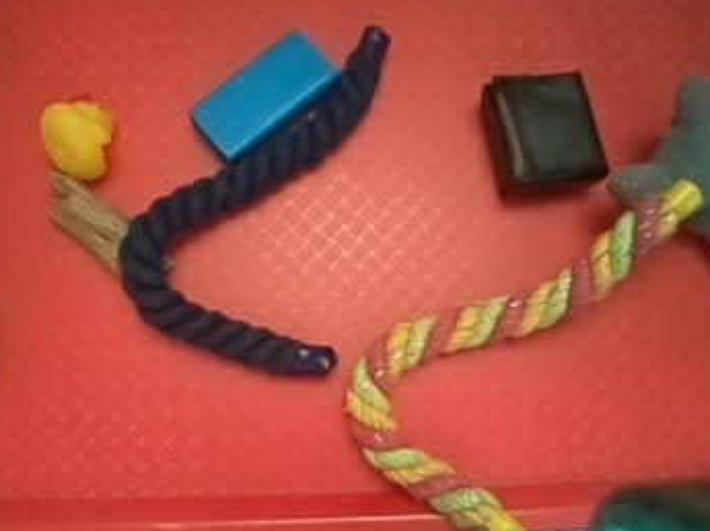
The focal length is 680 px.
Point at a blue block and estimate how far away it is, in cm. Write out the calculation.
Pixel: (285, 81)
Opposite edges: (209, 138), (320, 53)
Apparent size = sqrt((320 - 209)^2 + (138 - 53)^2) = 140 px
True size ≈ 6.5 cm
Depth = focal length * true size / apparent size = 680 * 6.5 / 140 = 31.6 cm
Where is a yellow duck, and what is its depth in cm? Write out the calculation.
Pixel: (79, 124)
Opposite edges: (77, 99), (77, 178)
Apparent size = 178 - 99 = 79 px
True size ≈ 3.5 cm
Depth = focal length * true size / apparent size = 680 * 3.5 / 79 = 30.1 cm
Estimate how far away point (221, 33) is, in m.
0.324
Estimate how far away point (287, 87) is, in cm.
31.0
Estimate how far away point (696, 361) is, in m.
0.317
